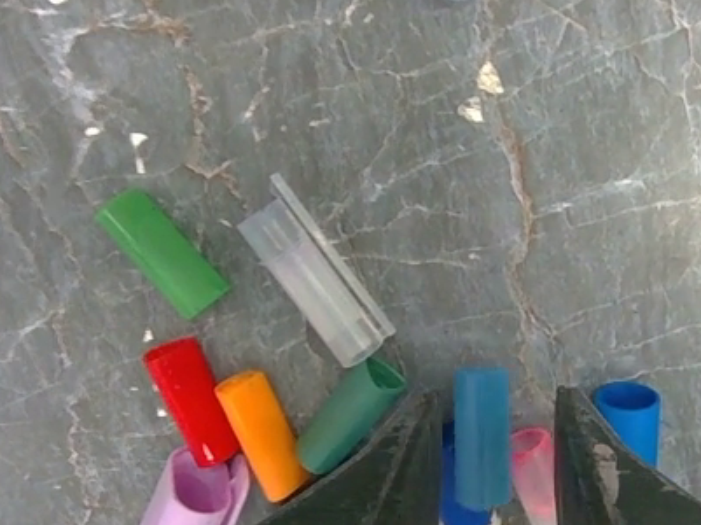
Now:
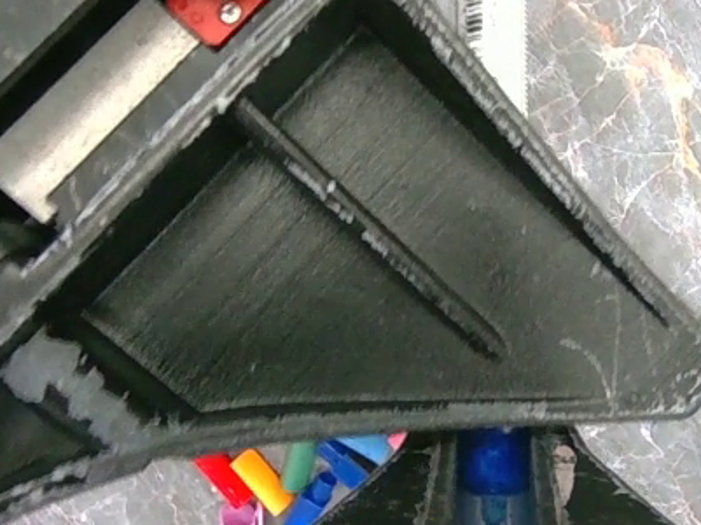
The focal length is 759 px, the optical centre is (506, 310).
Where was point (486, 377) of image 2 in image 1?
moved
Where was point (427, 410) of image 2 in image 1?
moved
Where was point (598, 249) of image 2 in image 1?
moved
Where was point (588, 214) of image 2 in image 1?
moved
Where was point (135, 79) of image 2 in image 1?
out of view
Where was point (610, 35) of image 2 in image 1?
out of view
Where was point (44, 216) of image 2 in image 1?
out of view
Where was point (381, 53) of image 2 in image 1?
out of view
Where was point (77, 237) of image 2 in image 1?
out of view
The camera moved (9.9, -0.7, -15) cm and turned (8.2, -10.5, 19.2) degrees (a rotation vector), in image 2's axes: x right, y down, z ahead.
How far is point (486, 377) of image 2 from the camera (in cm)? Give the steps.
Match in image 1: it moved, so can't triangulate
Depth ≈ 10.7 cm
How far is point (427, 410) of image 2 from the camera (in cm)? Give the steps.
Match in image 1: it moved, so can't triangulate
Depth ≈ 10.4 cm
